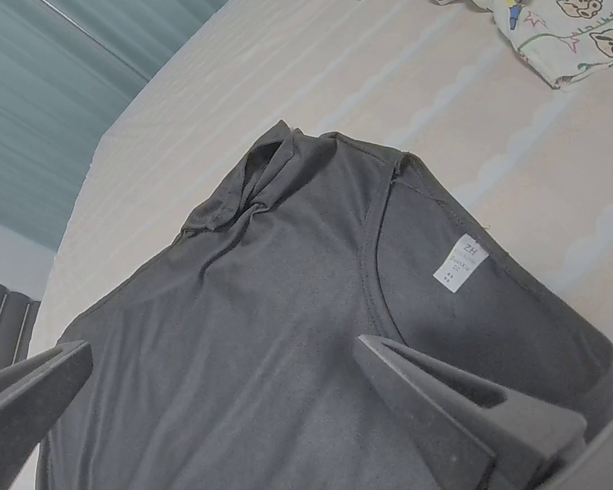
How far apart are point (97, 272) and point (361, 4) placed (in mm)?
625

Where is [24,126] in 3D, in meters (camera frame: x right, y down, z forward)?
(-1.589, -0.660, 1.038)

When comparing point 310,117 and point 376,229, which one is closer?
point 376,229

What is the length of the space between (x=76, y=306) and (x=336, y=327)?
0.503 meters

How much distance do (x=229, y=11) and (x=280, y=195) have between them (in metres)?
0.912

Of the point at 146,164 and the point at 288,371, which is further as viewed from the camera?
the point at 146,164

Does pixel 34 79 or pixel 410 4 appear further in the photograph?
pixel 34 79

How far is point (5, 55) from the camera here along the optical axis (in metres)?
0.721

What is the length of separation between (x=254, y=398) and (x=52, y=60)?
1.726m

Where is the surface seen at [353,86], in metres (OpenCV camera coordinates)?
(0.057, -0.162, 0.284)

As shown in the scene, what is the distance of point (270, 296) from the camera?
0.735 feet

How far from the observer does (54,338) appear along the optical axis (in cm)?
43.1

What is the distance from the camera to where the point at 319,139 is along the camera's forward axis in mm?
246

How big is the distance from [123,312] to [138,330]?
52mm

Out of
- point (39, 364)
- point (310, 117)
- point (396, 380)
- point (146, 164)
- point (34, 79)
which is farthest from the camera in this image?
point (34, 79)

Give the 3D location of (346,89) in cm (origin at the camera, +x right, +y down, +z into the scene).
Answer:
(5.0, -16.2, 28.9)

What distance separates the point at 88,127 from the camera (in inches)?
48.92

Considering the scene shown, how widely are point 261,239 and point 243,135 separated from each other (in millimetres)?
180

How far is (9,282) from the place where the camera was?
133.4 cm

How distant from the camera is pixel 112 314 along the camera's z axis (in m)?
0.331

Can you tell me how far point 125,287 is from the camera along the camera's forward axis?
0.340 metres

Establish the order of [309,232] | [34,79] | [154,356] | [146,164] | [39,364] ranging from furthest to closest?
[34,79], [146,164], [154,356], [309,232], [39,364]

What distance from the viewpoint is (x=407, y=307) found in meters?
0.177
